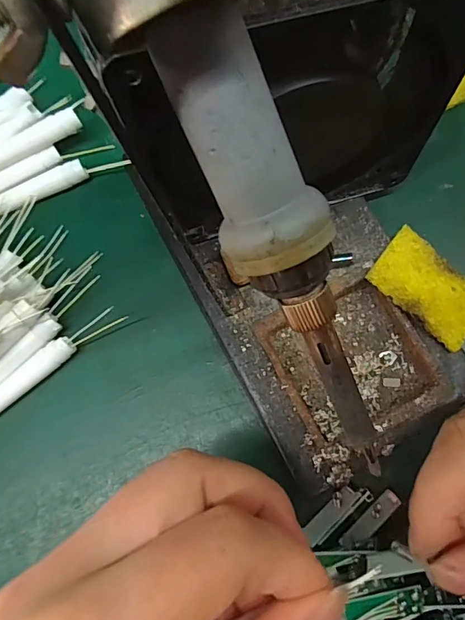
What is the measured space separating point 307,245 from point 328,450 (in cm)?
14.0

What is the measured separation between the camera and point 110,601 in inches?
3.85

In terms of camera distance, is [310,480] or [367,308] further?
[367,308]

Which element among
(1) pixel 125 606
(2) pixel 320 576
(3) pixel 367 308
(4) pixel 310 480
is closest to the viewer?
(1) pixel 125 606

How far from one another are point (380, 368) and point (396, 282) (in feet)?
0.143

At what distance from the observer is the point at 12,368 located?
0.745 ft

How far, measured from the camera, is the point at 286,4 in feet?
0.375

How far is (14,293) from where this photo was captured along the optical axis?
0.231m

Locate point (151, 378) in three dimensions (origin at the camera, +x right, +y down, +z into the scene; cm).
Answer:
(-3.8, 3.4, 22.8)

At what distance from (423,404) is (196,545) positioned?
0.447 feet

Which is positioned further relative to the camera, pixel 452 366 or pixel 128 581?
pixel 452 366

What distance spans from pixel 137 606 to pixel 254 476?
52mm

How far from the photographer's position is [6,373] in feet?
0.743

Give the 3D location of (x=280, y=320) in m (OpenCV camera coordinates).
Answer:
(0.025, 0.005, 0.217)

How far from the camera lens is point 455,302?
0.685 ft

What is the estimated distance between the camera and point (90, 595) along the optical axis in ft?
0.326

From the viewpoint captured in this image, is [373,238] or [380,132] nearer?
[380,132]

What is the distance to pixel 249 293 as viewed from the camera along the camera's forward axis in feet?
0.728

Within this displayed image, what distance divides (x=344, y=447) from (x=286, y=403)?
0.033 meters

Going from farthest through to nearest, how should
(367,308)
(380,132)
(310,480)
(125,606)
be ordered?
(367,308) > (310,480) > (380,132) > (125,606)

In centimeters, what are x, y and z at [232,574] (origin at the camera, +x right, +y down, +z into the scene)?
(0.1, 6.0, 10.4)

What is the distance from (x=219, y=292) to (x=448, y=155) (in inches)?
6.00

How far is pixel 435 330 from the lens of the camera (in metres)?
0.201
